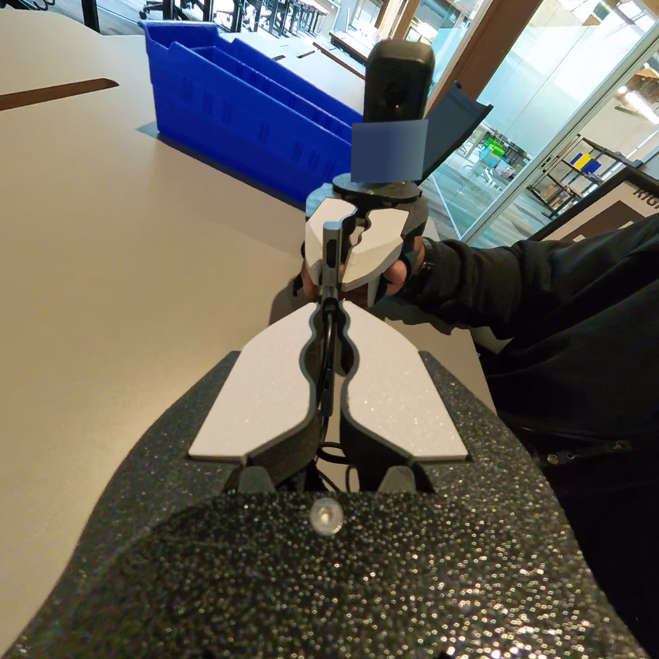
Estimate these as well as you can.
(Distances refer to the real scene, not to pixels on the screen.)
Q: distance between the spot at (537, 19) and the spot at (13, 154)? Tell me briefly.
Close to 4816 mm.

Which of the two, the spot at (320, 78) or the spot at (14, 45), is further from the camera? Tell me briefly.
The spot at (320, 78).

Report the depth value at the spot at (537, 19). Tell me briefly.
That's 2929 mm.

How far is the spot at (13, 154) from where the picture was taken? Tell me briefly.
About 244 mm.

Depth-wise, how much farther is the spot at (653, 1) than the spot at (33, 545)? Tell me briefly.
It's 2597 mm farther away.

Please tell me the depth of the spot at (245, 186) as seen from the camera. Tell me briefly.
I'd estimate 379 mm.

